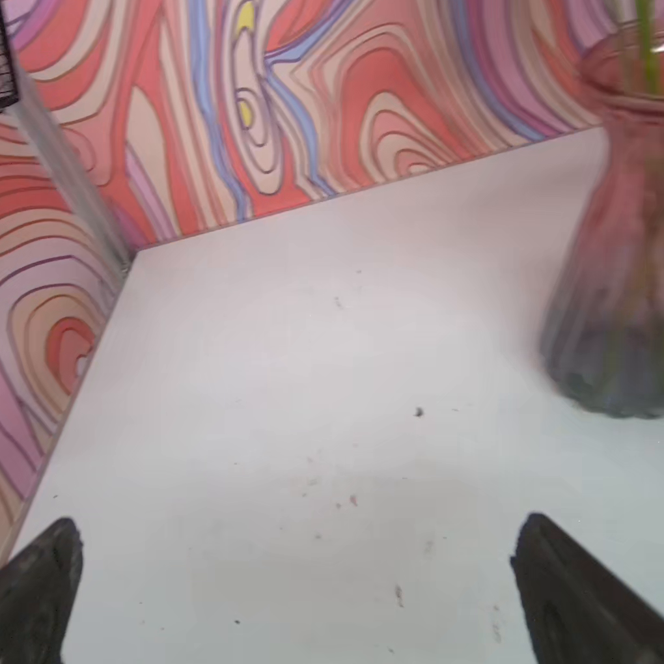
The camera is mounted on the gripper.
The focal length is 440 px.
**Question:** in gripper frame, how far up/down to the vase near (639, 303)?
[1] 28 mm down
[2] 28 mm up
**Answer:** 1

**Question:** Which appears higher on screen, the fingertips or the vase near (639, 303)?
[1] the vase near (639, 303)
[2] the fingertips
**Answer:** 1

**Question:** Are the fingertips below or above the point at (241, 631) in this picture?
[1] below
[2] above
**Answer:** 2

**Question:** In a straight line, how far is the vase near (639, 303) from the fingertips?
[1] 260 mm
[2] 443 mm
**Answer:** 1

